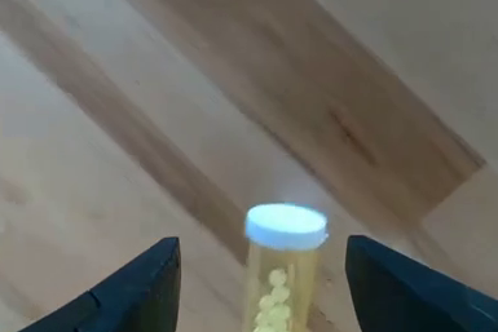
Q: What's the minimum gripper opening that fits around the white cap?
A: Close to 17 mm.
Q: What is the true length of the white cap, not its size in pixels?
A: I make the white cap about 29 mm.
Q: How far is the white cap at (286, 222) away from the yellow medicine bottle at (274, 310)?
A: 38 mm or so.
